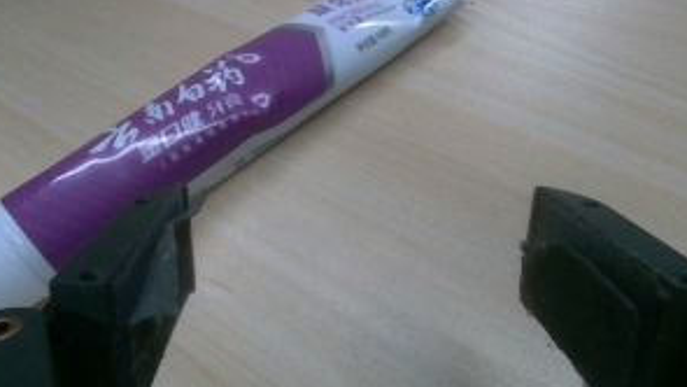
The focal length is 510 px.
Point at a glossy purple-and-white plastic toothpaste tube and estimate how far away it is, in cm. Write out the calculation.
Location: (208, 127)
Edges: (164, 94), (220, 179)
Span in the image = √((220 - 164)² + (179 - 94)²) = 102 px
Physical span ≈ 3.1 cm
Distance from the camera = focal length · physical span / span in the image = 510 · 3.1 / 102 = 15.5 cm
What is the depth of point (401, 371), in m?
0.13
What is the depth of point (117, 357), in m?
0.06
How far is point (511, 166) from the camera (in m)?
0.17
